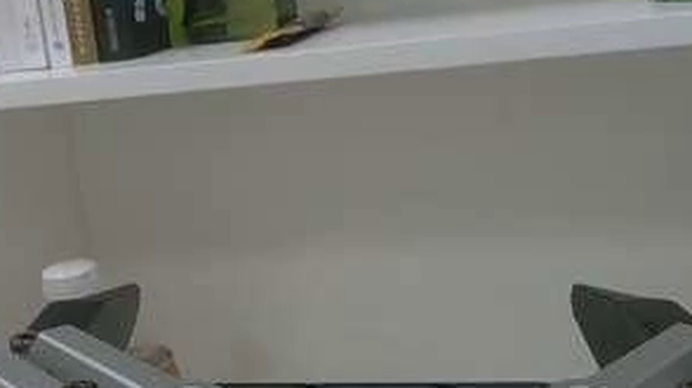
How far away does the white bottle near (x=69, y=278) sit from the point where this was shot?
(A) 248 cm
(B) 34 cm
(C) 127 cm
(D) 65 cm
D
